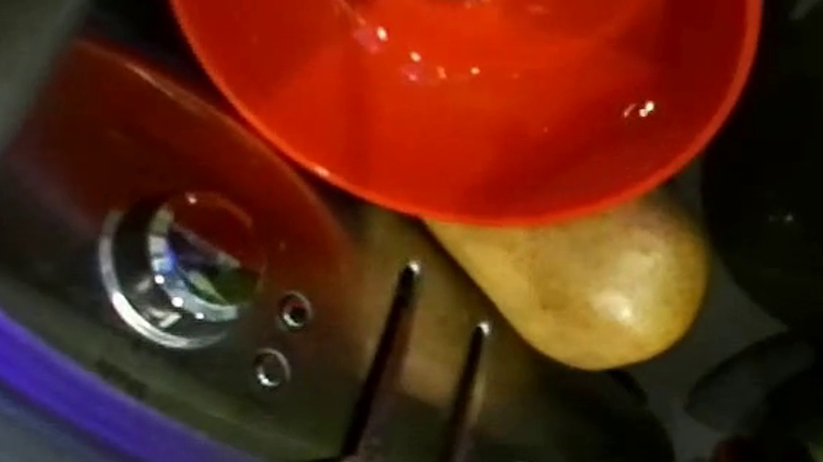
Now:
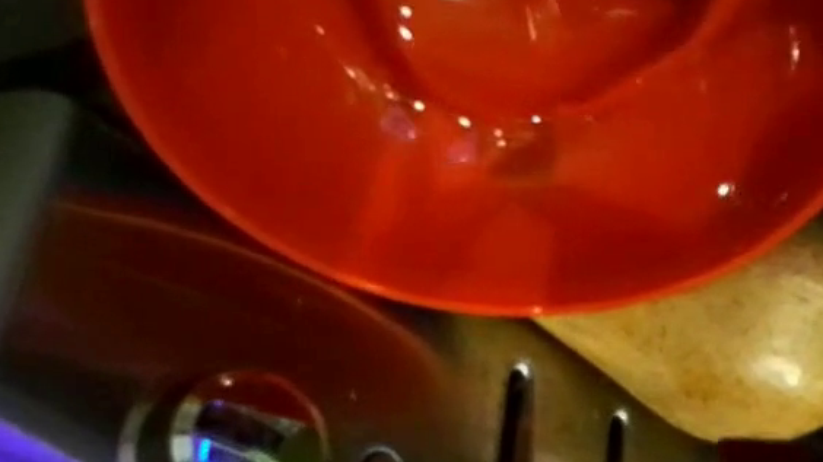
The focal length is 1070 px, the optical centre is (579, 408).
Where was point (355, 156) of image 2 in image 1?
[322, 60]
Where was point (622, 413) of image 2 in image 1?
[485, 325]
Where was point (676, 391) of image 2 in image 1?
[534, 304]
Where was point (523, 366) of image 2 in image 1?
[415, 265]
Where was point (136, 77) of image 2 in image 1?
out of view
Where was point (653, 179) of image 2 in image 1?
[553, 133]
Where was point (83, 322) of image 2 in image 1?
[87, 130]
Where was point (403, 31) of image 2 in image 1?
out of view
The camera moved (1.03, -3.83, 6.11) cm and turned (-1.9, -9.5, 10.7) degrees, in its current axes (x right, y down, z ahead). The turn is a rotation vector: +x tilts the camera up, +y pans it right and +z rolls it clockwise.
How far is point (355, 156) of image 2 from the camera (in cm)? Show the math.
Same point in image 1: (322, 60)
Lens distortion: small
Without the rotation = (322, 60) rotated by (1.9, 9.5, -10.7) degrees = (440, 68)
Shift in y = 68 - 156 = -88 px
Pixels from centre = 68 - 408 = -340 px
Depth = (focal length * move down - pixels from centre * move ahead) / shift = (1070 * (-3.83) - (-340) * 6.11) / (-88) = (-4098.1 - (-2077.4)) / (-88) = -2020.7 / (-88) = 23.0 cm
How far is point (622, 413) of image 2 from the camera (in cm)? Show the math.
Same point in image 1: (485, 325)
Lens distortion: small
Without the rotation = (485, 325) rotated by (1.9, 9.5, -10.7) degrees = (645, 292)
Shift in y = 292 - 413 = -121 px
Pixels from centre = 292 - 408 = -116 px
Depth = (focal length * move down - pixels from centre * move ahead) / shift = (1070 * (-3.83) - (-116) * 6.11) / (-121) = (-4098.1 - (-708.76)) / (-121) = -3389.34 / (-121) = 28.0 cm
